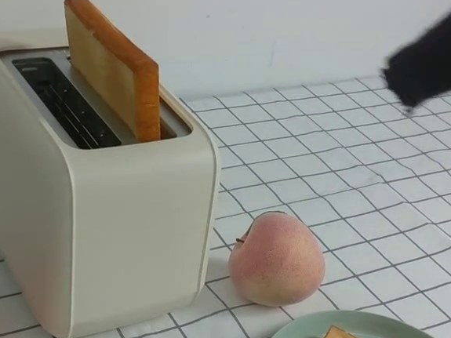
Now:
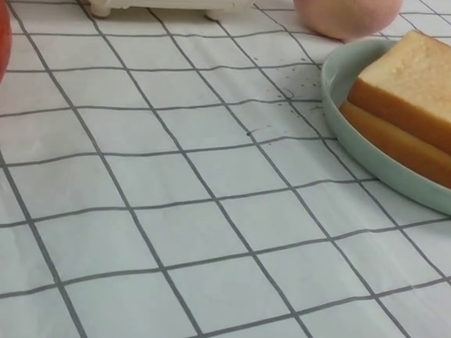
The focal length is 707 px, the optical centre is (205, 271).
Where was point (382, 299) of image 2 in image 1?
out of view
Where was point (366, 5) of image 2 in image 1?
[290, 289]
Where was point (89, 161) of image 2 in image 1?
out of view
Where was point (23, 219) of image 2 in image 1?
out of view
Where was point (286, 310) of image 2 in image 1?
out of view
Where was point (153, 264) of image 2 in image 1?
out of view
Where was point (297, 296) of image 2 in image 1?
out of view
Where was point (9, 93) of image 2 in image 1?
out of view
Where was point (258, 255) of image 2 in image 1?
out of view
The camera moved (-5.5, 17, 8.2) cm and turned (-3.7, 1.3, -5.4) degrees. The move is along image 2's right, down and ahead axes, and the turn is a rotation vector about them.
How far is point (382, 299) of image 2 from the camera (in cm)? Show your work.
In image 1: out of view, so can't triangulate
Depth ≈ 33.9 cm
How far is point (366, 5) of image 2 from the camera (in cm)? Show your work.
In image 1: (290, 289)
Lens distortion: small
Corrected for the turn = (290, 289) rotated by (3.7, -1.3, 5.4) degrees = (274, 251)
Disparity in y = 251 − 5 = 246 px
Pixels from centre = 251 − 271 = -20 px
Depth = (focal length × move down − pixels from centre × move ahead) ÷ disparity = (707 × 17 − (-20) × 8.2) ÷ 246 = (12019 − (-164)) ÷ 246 = 12183 ÷ 246 = 49.5 cm
